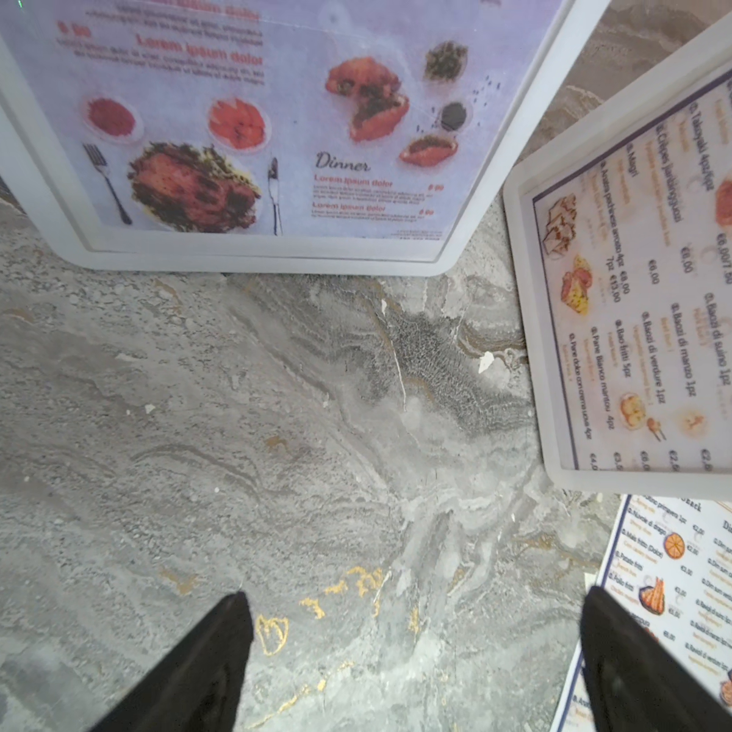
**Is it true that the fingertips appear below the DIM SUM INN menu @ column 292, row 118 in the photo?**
yes

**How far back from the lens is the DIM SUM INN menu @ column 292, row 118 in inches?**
5

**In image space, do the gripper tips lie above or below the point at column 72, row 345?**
below

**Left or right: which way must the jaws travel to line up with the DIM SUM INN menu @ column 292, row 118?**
left

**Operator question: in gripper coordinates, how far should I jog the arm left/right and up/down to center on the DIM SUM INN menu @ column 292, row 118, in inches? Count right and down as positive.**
(-1, -4)

